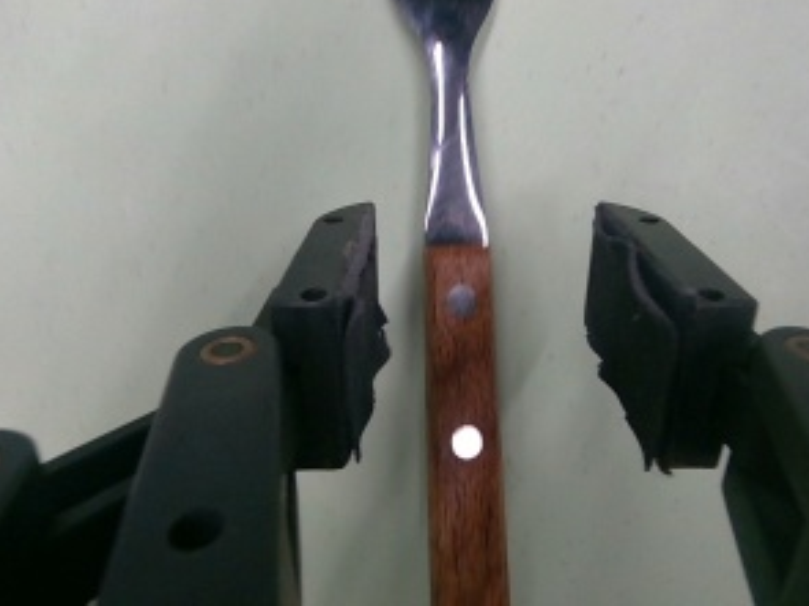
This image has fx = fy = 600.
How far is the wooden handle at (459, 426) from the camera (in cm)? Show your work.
Actual size ≈ 1.3 cm
Opposite edges: (427, 428), (496, 425)
Size in the image = sqrt((496 - 427)^2 + (428 - 425)^2) = 69 px
Distance from the camera = focal length * actual size / size in the image = 600 * 1.3 / 69 = 11.3 cm
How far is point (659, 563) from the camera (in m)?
0.13
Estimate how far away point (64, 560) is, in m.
0.06
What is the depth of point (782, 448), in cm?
6.4
